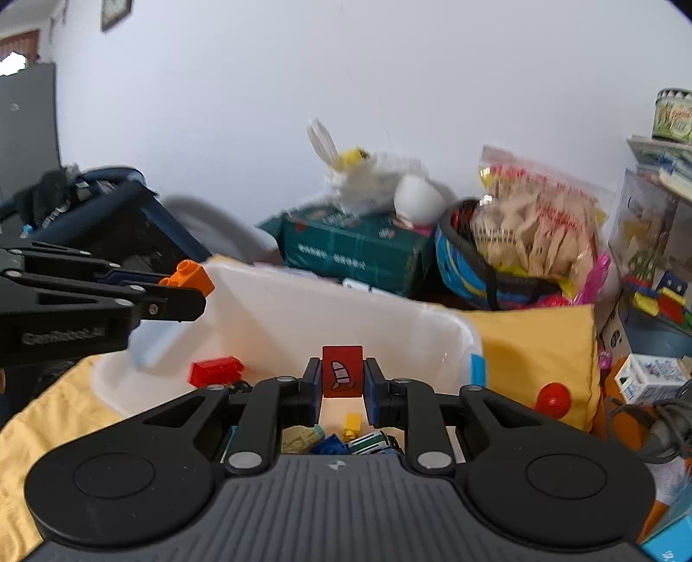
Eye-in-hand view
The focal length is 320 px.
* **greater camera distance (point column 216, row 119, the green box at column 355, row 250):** point column 216, row 119
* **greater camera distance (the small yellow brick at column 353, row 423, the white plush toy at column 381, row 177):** white plush toy
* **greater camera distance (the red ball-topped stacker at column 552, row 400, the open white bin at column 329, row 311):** open white bin
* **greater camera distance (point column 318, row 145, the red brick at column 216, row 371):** point column 318, row 145
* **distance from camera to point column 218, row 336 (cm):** 32.2
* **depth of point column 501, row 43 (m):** 0.383
